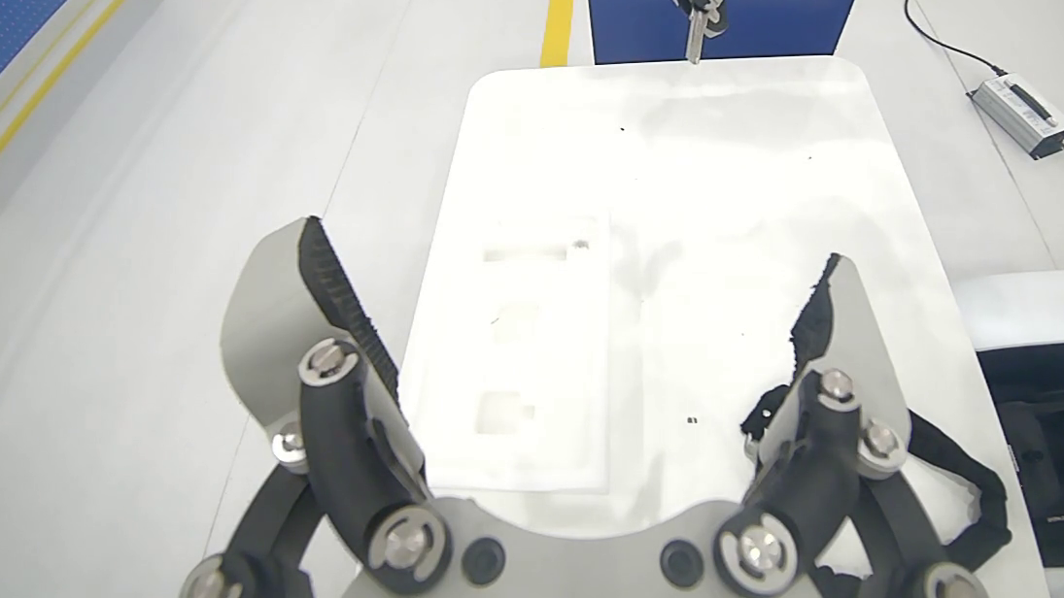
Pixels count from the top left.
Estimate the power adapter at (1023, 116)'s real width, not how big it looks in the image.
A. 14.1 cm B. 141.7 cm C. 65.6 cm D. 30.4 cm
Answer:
A
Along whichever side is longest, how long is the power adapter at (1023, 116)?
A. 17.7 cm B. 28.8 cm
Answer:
B
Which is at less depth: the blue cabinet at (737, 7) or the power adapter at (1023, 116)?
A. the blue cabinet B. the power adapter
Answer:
A
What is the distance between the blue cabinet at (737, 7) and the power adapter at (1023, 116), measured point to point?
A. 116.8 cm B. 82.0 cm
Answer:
A
